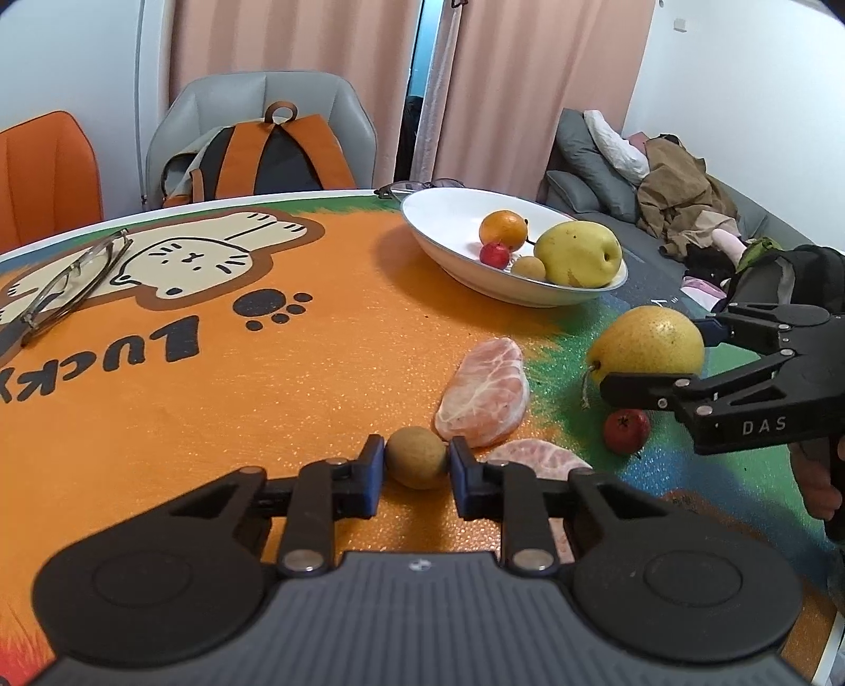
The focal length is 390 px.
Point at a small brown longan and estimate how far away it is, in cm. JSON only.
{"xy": [415, 451], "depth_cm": 14.2}
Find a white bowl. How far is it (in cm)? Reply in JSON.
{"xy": [444, 218], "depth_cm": 35.3}
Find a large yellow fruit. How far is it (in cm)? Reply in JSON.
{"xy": [579, 253], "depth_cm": 27.2}
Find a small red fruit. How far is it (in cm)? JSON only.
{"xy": [626, 432], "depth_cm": 17.8}
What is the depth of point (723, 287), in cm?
116.4
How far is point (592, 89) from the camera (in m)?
1.71
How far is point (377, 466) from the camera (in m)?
0.12
